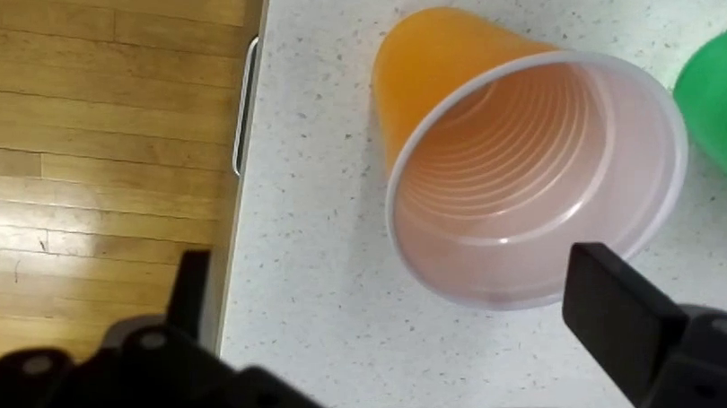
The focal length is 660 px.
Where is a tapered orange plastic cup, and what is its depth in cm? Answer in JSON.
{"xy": [534, 135], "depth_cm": 26.9}
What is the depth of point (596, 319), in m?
0.147
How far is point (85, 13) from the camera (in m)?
1.116
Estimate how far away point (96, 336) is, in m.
1.478
